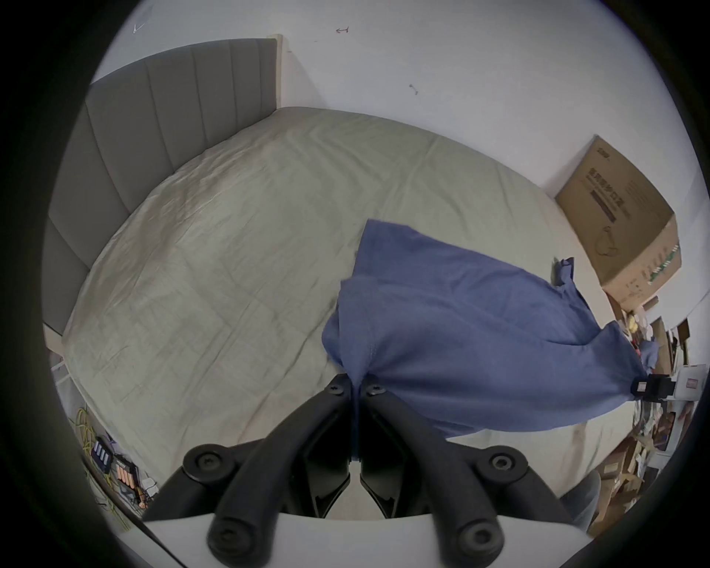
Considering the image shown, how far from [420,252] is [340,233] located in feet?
0.396

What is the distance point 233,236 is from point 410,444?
0.323m

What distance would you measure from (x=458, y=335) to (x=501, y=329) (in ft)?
0.271

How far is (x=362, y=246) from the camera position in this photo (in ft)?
0.960

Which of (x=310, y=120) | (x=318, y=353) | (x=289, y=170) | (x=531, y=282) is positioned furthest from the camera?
(x=310, y=120)

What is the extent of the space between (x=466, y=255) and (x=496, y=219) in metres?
0.217

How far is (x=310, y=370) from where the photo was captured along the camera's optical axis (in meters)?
0.202

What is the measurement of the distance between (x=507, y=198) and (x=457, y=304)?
513 mm

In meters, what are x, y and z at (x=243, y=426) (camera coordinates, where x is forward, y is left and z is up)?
(0.159, 0.113, -0.142)

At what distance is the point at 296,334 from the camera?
8.65 inches

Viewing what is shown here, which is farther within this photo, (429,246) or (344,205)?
(344,205)

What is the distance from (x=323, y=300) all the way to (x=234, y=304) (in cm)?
10.9

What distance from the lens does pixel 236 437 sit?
0.497 feet

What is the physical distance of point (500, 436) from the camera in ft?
0.587

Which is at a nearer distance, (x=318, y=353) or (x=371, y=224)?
(x=318, y=353)

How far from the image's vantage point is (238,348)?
7.86 inches

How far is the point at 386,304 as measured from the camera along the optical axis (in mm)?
240

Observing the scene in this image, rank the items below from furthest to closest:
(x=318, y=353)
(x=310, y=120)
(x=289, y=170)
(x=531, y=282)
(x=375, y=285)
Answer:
(x=310, y=120), (x=289, y=170), (x=531, y=282), (x=375, y=285), (x=318, y=353)

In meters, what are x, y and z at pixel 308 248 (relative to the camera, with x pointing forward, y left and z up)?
(0.282, 0.065, 0.050)

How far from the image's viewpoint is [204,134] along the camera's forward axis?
40.1cm

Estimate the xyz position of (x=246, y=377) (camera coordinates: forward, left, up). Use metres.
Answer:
(0.186, 0.114, -0.097)

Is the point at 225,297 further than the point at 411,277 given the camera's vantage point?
No

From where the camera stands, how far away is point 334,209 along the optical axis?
33.0 cm
